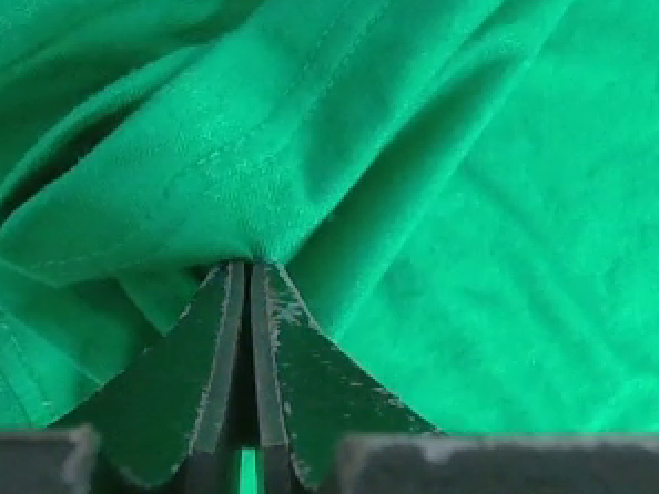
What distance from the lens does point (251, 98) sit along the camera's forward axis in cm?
18.7

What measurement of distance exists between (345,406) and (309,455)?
15 mm

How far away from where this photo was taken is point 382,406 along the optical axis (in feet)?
0.28

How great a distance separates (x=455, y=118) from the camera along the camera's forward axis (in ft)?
0.72

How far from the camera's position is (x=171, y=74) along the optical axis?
0.18m

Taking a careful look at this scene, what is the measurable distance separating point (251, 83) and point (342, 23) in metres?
0.03

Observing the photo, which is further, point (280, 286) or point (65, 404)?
point (65, 404)

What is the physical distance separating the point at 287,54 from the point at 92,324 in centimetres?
7.6

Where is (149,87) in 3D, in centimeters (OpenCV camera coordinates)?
(-3.9, -3.4, 18.2)

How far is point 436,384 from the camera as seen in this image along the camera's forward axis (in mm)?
256

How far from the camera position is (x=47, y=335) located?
0.20 meters

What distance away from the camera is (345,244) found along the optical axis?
21.7 cm

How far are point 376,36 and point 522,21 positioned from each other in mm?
47

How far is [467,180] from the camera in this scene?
0.773ft

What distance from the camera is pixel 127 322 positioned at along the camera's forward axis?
0.640 ft

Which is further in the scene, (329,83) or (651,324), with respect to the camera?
(651,324)

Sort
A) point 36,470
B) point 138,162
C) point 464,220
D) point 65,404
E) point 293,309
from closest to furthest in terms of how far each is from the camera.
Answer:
point 36,470 → point 293,309 → point 138,162 → point 65,404 → point 464,220

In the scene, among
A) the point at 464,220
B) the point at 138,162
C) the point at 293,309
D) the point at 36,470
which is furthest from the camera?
the point at 464,220

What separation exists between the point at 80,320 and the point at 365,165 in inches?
2.90

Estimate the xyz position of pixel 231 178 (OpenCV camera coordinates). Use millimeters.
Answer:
(-21, -14, 179)

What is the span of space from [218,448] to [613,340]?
0.741ft

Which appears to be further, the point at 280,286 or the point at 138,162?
the point at 138,162

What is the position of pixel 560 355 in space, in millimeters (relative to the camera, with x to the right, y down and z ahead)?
(69, 33, 272)
